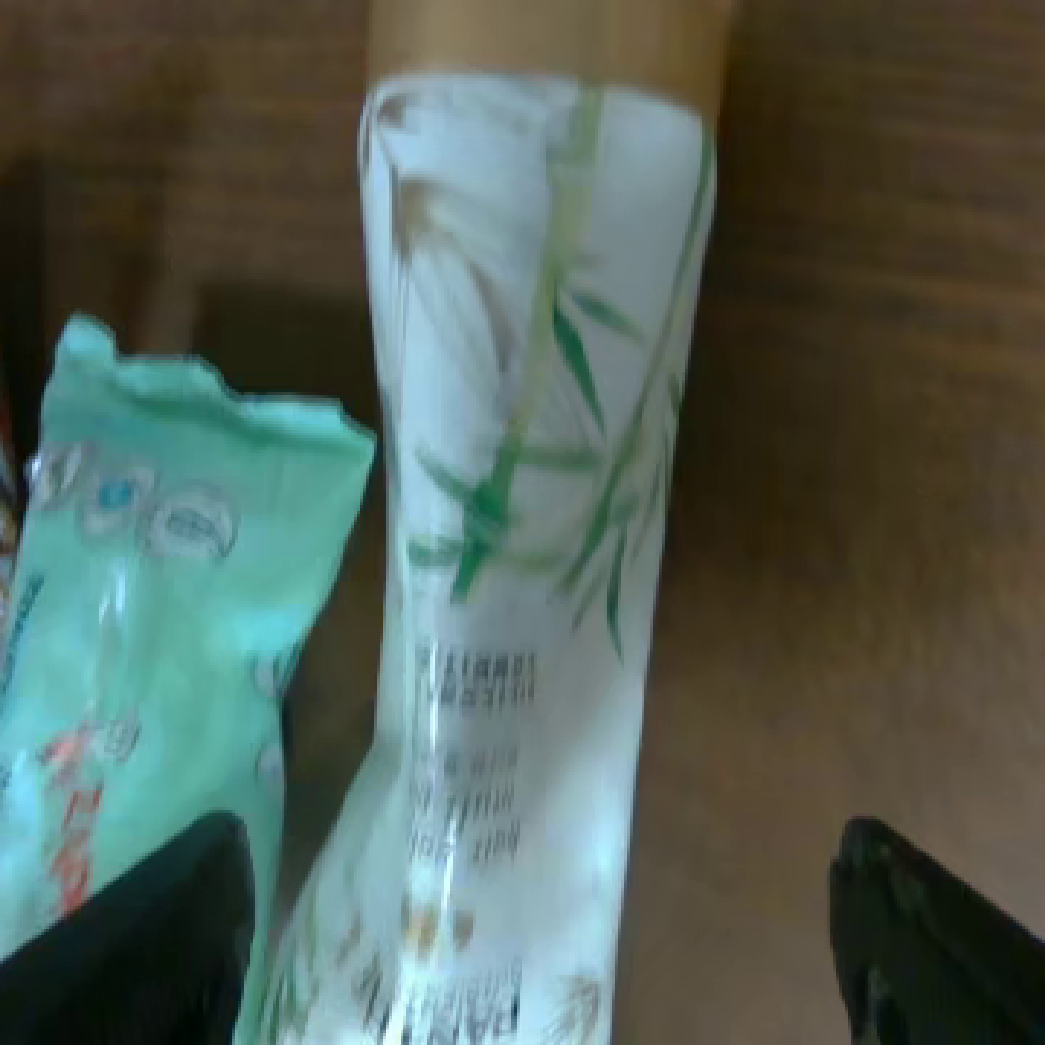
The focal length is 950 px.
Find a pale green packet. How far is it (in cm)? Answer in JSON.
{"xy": [201, 480], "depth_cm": 14.5}
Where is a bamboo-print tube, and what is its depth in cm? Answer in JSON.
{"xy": [535, 134], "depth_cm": 10.8}
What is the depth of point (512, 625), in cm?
11.4
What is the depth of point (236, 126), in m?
0.188
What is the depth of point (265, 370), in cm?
18.6
